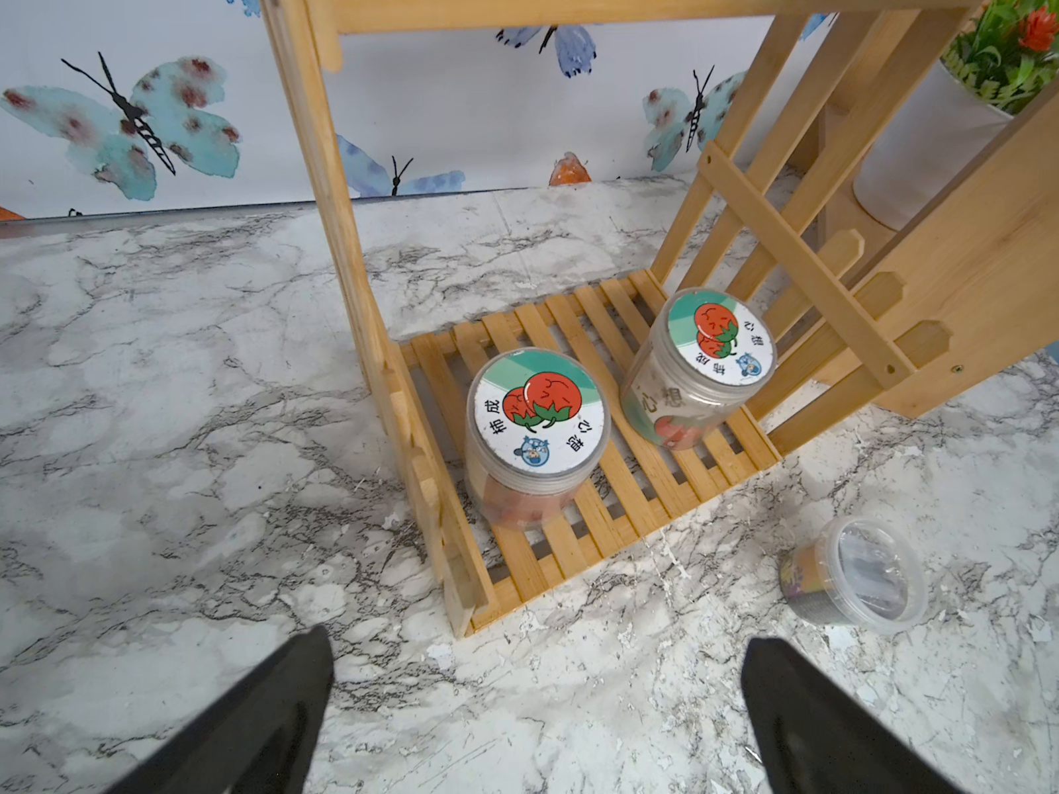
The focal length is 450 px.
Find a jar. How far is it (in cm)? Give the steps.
Location: (703, 365)
Opposite edges: (647, 338), (742, 404)
Span in the image = sqrt((742 - 647)^2 + (404 - 338)^2) = 116 px
Actual span: about 7.3 cm
Depth = focal length * actual span / span in the image = 450 * 7.3 / 116 = 28.3 cm
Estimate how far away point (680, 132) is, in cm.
54.0
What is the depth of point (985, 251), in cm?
31.0
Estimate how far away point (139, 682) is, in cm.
25.0
